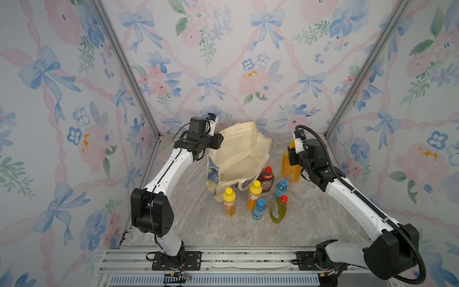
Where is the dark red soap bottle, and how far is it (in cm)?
(266, 180), 87.2 cm
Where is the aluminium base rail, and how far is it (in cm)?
(222, 267), 74.9 cm
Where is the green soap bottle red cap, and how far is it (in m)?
(278, 209), 0.782 m
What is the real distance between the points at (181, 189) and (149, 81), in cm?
61.4
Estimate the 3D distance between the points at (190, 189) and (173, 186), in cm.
47.3
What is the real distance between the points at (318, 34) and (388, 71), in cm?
35.1
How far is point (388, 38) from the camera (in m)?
0.779
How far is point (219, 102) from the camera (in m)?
1.078
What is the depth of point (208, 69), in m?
0.934
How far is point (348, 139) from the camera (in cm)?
105.8
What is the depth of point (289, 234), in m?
0.833
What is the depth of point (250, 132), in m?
0.928
